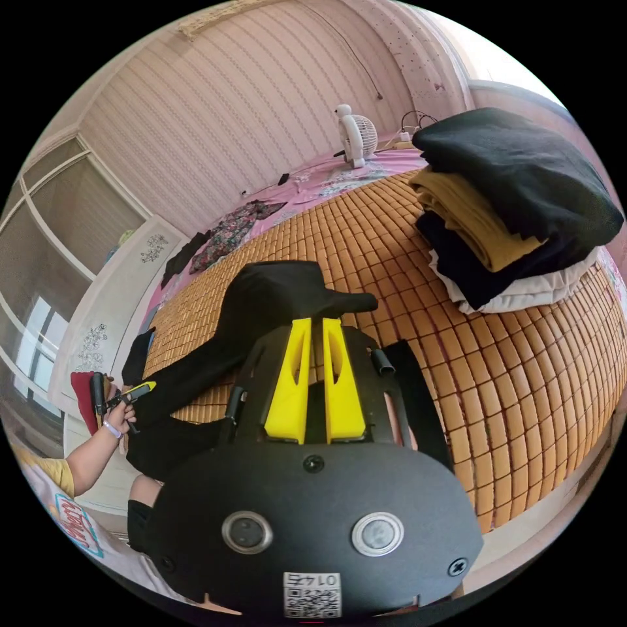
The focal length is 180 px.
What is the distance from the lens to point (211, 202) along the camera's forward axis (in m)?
1.31

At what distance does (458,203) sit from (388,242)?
7.02 inches

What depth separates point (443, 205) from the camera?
14.1cm

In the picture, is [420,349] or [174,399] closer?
[420,349]

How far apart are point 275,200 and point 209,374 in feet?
2.75

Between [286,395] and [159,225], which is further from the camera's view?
[159,225]

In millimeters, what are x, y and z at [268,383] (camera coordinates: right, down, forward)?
(-19, 26, 74)

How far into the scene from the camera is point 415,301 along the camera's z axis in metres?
0.22

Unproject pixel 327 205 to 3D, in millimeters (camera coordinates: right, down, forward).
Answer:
(41, -357, 502)

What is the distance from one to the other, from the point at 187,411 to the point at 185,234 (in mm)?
1890

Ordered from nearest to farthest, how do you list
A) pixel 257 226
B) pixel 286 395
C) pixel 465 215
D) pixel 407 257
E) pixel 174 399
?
1. pixel 286 395
2. pixel 465 215
3. pixel 407 257
4. pixel 174 399
5. pixel 257 226

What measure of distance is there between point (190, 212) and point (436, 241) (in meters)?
1.98

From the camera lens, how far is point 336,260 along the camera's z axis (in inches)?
13.46

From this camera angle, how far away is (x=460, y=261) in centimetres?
15.7

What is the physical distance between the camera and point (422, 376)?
0.566 ft

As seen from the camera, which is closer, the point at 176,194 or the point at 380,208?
the point at 380,208

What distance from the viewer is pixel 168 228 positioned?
1.31 meters

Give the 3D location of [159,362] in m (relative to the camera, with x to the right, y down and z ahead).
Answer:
(-0.557, 0.149, 0.510)

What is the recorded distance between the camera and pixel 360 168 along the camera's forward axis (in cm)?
59.9

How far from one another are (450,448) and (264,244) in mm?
626

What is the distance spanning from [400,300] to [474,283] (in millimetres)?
104

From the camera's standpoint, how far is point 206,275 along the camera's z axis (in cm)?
67.7

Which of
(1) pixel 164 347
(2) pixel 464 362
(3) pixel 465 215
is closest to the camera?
(3) pixel 465 215
